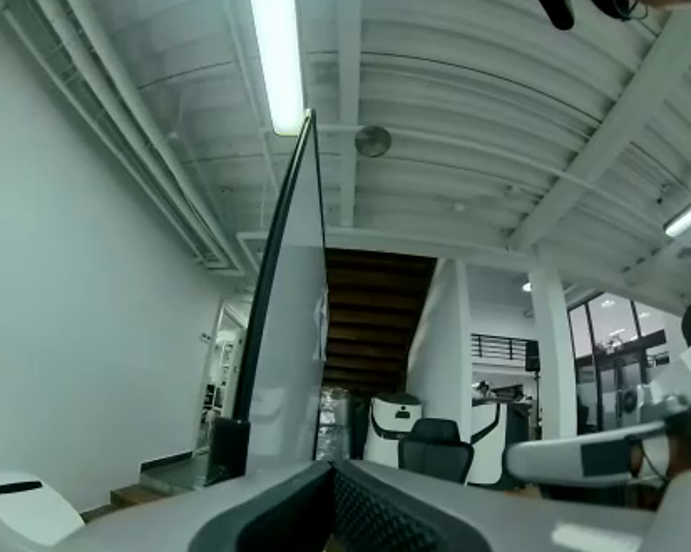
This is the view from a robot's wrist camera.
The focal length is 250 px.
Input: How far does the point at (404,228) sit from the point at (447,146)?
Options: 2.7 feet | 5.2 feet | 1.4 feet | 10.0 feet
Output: 2.7 feet
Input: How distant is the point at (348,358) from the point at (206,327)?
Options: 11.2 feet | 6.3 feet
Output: 6.3 feet
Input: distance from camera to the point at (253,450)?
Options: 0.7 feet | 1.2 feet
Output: 0.7 feet
